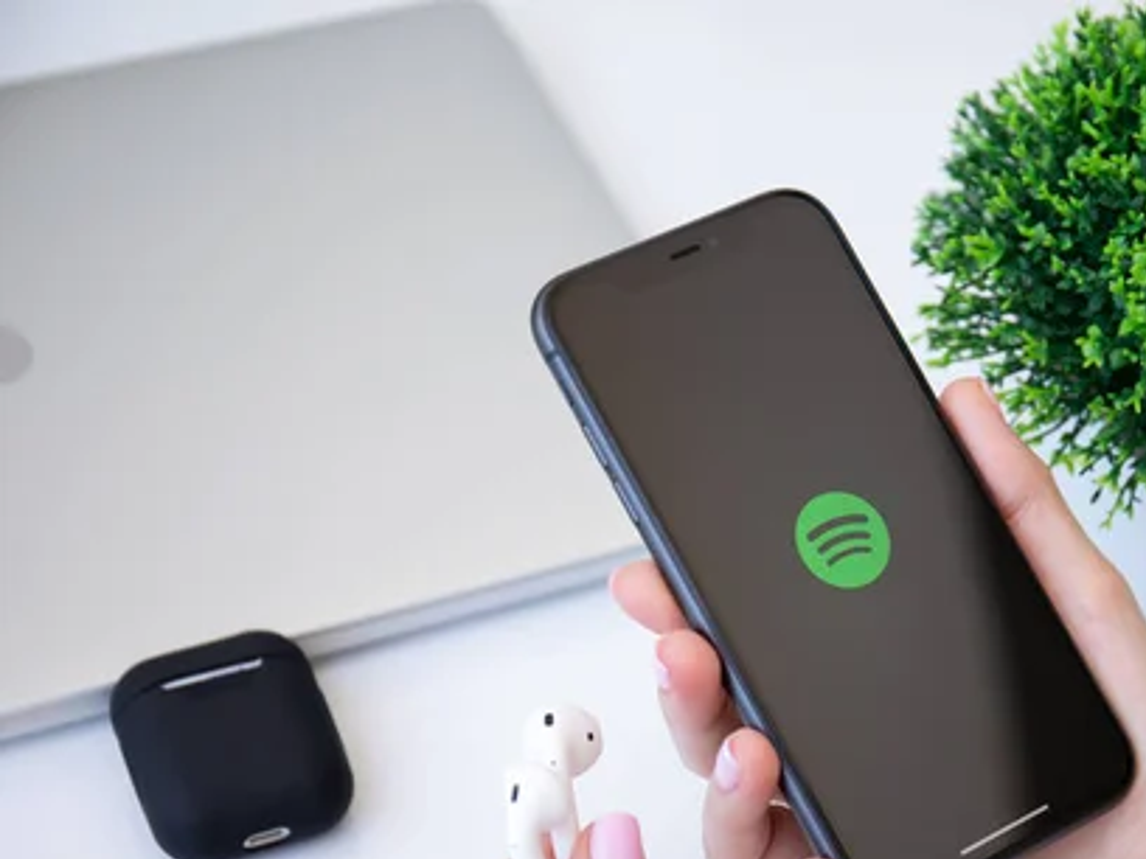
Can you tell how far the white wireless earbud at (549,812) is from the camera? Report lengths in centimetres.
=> 58.4
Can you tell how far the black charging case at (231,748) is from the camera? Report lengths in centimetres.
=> 66.5
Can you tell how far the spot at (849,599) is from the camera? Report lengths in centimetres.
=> 63.2
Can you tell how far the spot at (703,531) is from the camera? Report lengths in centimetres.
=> 62.8
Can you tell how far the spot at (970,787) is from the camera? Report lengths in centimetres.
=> 62.1
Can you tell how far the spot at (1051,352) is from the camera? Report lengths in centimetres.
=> 65.9
